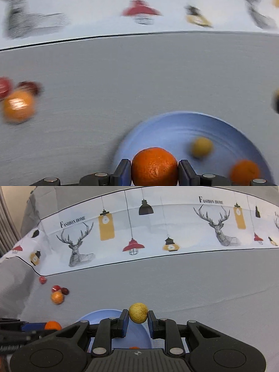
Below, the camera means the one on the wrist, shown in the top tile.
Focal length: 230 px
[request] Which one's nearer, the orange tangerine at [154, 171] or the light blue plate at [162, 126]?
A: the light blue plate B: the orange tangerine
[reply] B
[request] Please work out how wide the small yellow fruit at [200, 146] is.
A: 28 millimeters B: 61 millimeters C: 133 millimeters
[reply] A
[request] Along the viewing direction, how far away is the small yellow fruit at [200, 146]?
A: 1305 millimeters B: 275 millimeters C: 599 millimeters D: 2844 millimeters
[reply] B
